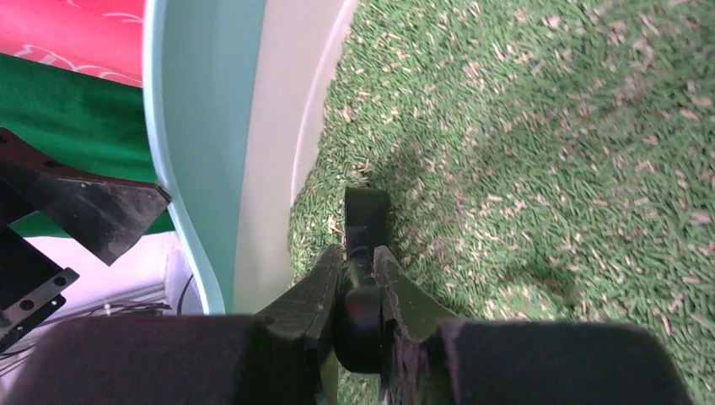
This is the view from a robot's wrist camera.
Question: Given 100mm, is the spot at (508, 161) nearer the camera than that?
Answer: no

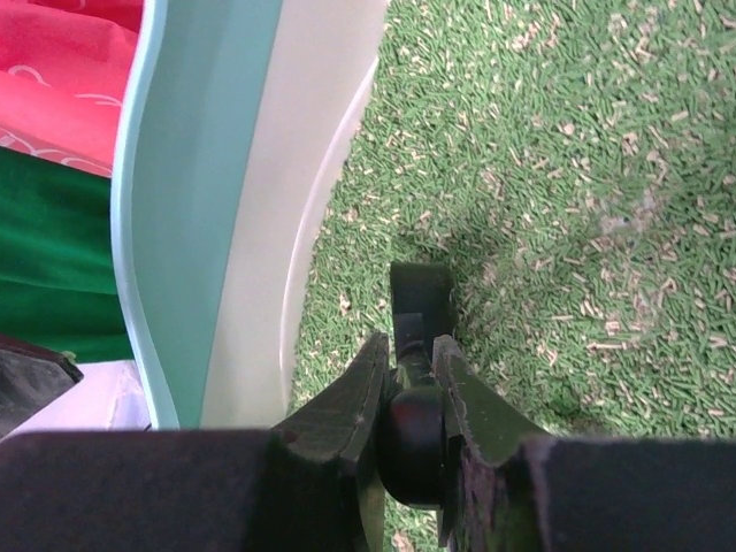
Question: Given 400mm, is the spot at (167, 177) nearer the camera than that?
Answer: yes

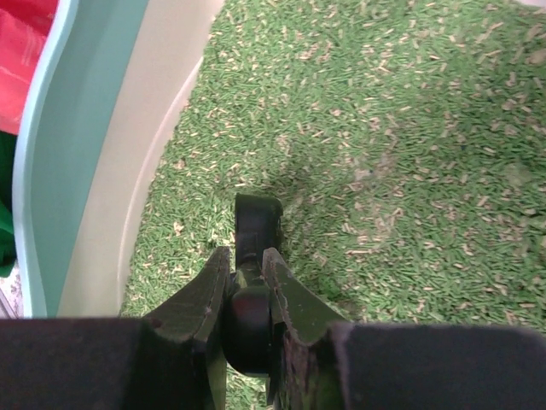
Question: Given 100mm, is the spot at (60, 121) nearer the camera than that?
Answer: no

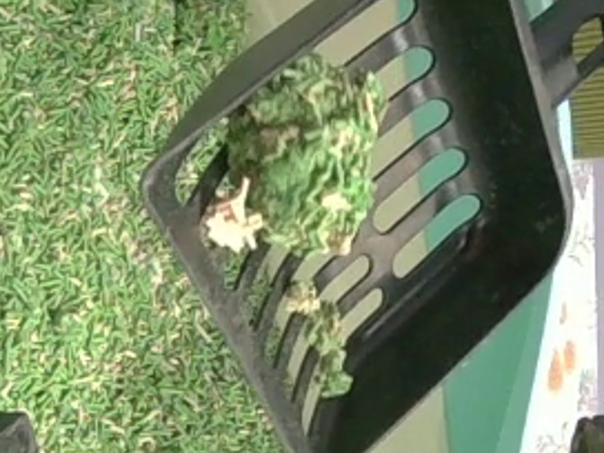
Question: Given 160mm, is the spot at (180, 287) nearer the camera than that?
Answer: no

